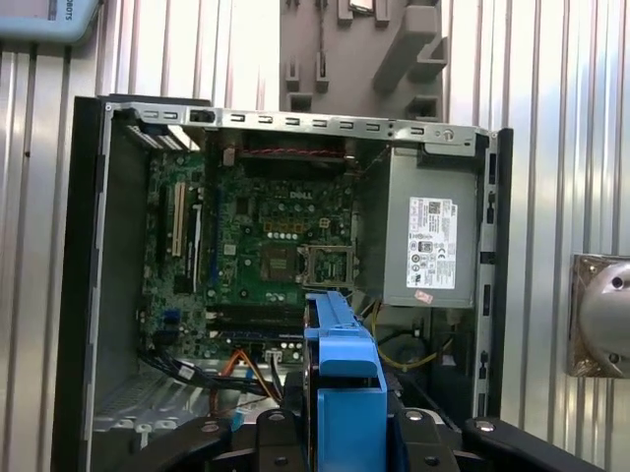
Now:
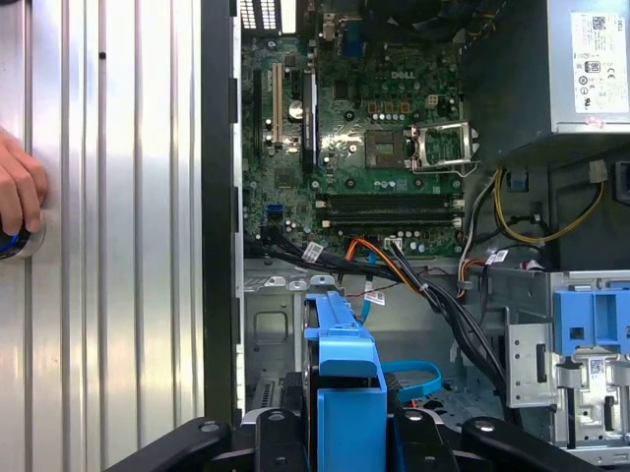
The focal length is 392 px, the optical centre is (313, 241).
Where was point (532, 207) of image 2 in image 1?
[414, 323]
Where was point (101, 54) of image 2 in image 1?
[26, 153]
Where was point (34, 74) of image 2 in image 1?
out of view
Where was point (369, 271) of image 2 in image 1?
[242, 388]
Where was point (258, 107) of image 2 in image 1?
[163, 218]
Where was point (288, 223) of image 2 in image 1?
[181, 330]
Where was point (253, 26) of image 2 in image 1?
[159, 147]
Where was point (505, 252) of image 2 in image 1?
hidden
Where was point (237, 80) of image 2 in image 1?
[98, 249]
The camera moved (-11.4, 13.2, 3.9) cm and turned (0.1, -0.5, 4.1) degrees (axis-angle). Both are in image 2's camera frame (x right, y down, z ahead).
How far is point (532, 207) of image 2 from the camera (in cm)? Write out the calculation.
Match in image 1: (414, 323)
Lens distortion: small
Without the rotation = (414, 323) rotated by (-0.1, 0.5, -4.1) degrees = (423, 316)
Disparity in x = 423 - 532 = -109 px
Pixels from centre = 423 - 313 = 110 px
Depth = (focal length · move right - pixels from centre · move ahead) / disparity = (392 · (-11.4) - 110 · 3.9) / (-109) = (-4468.8 - 429) / (-109) = -4897.8 / (-109) = 44.9 cm
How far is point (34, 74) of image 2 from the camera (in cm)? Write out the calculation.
Match in image 1: out of view, so can't triangulate
Depth by eye ≈ 43.2 cm
